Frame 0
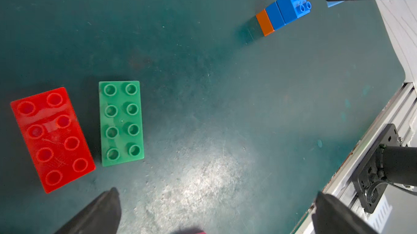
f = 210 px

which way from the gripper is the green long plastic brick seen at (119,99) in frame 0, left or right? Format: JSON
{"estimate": "left"}
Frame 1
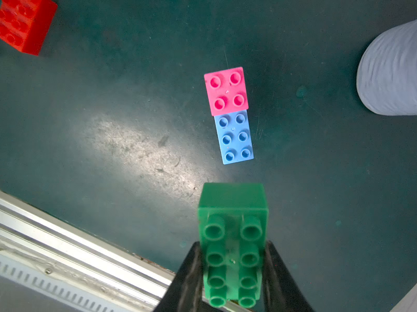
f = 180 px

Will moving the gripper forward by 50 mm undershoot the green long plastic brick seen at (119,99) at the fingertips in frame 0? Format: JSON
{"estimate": true}
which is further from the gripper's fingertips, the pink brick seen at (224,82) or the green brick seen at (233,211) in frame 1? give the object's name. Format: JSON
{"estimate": "pink brick"}
